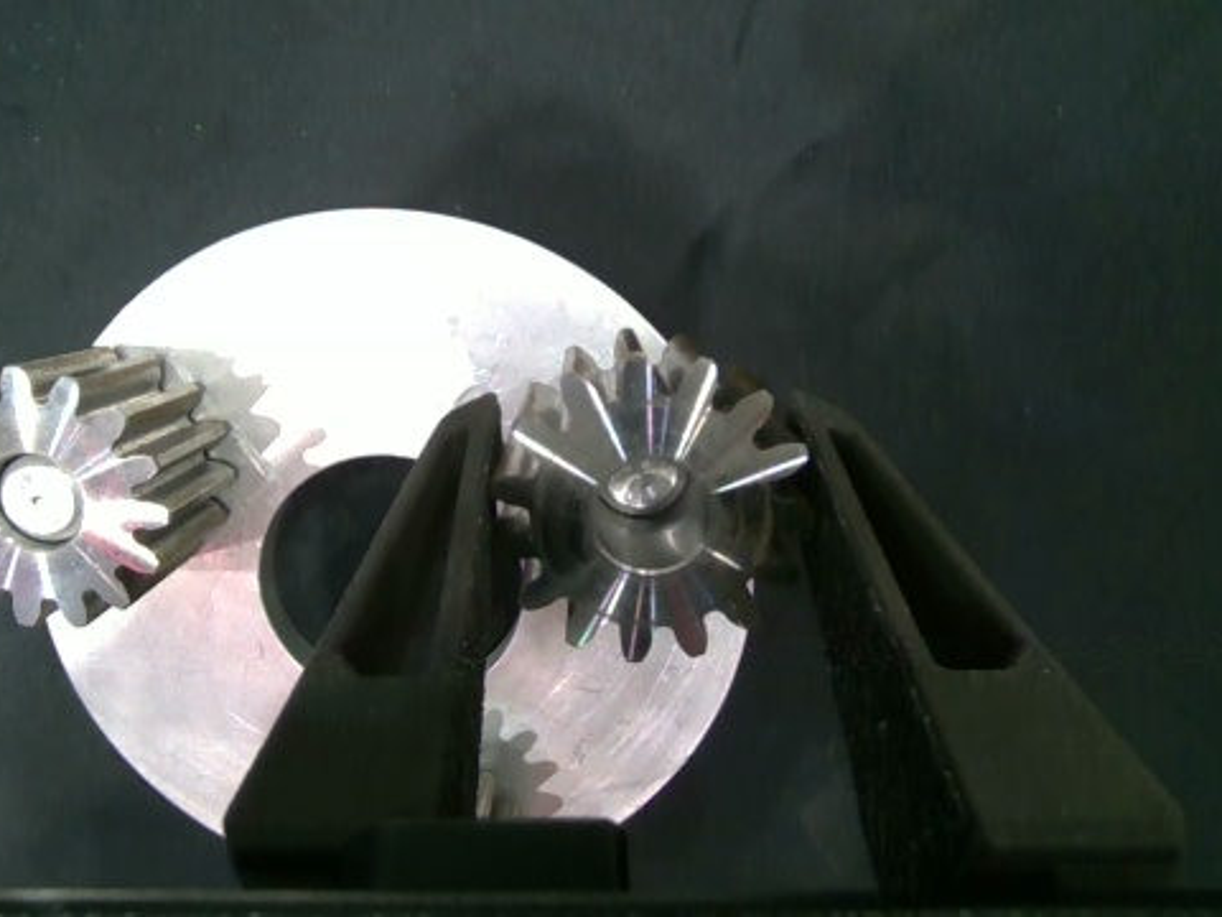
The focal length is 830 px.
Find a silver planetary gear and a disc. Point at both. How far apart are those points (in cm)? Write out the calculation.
Silver planetary gear: pixel (70, 475), depth ≈ 12.3 cm
Disc: pixel (352, 317), depth ≈ 14.3 cm
Difference across the image ≈ 4.6 cm
Depth difference = 14.3 − 12.3 = 2.0 cm
Straight-line distance = √(difference across the image² + depth difference²) = √(4.6² + 2.0²) = 5.0 cm
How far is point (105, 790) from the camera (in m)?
0.178
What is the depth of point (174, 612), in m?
0.158
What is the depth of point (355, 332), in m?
0.144
